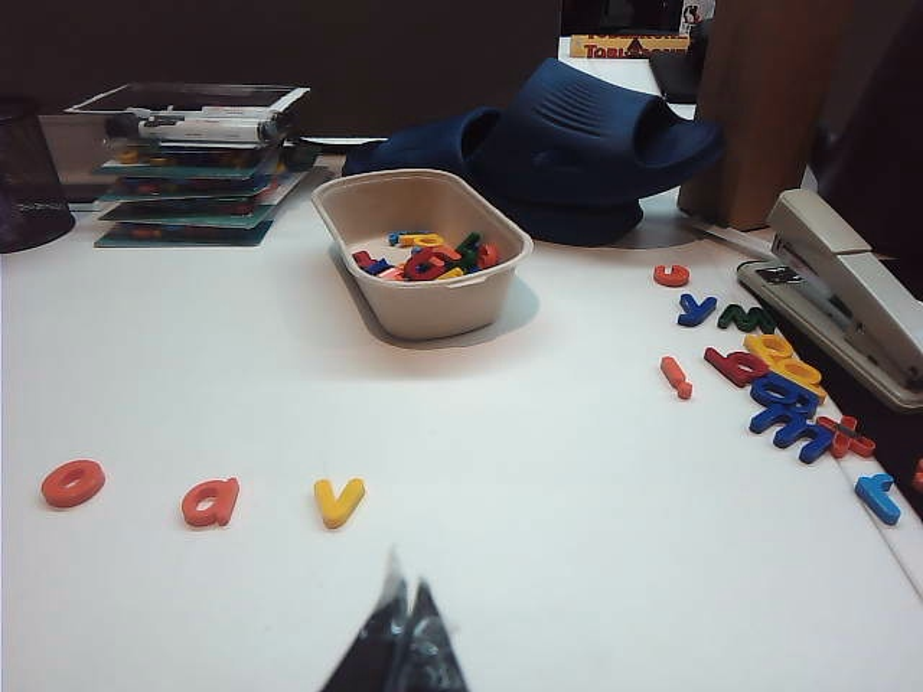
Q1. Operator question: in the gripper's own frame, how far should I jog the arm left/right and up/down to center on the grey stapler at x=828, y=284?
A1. 21.4 cm to the right, 9.1 cm down.

